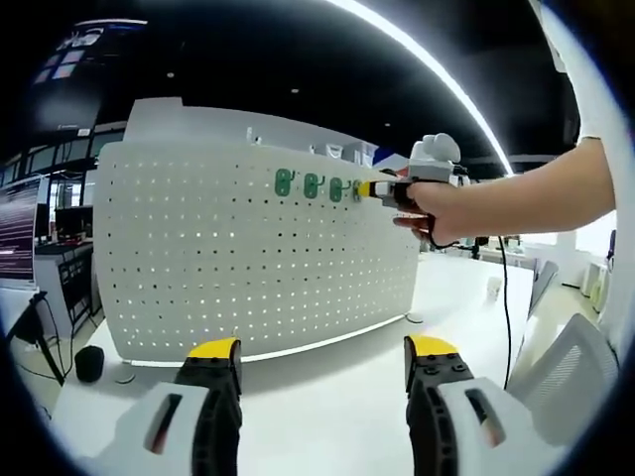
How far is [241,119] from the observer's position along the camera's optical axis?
2.440 m

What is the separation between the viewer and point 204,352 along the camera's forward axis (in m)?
0.088

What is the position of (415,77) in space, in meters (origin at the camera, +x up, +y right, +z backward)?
(2.002, 1.154, -1.772)

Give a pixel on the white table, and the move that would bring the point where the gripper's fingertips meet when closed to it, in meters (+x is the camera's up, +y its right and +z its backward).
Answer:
(327, 407), offset (-0.186, 0.013, -0.108)

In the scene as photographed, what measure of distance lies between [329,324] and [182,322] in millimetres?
284

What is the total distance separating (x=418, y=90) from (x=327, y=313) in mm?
2959

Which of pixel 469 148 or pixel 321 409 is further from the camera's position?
pixel 469 148

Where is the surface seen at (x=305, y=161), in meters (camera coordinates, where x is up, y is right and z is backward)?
(0.137, -0.026, -0.336)

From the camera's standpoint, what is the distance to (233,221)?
292mm

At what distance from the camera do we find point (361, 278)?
0.437 m

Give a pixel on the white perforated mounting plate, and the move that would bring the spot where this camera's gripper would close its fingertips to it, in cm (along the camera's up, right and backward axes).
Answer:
(248, 259), offset (2.4, -10.9, -18.6)

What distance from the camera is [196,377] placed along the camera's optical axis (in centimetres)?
6.5

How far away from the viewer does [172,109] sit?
1.842m

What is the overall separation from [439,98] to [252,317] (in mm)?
3271

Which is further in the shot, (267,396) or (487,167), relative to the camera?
(487,167)

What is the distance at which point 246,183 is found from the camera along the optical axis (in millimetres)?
294

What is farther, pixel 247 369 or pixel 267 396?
pixel 247 369

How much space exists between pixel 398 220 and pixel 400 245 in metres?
0.166

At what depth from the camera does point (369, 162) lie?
2.994 metres
